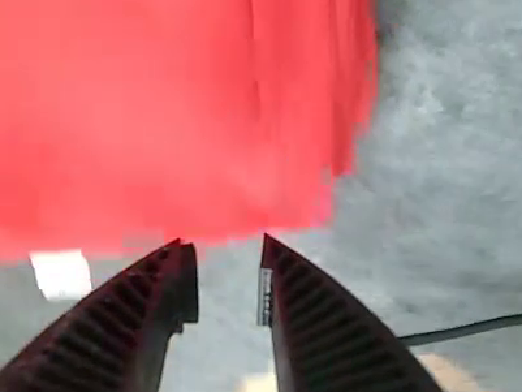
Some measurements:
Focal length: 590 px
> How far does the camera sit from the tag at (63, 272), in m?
~0.201 m
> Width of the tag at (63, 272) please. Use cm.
~1.8 cm
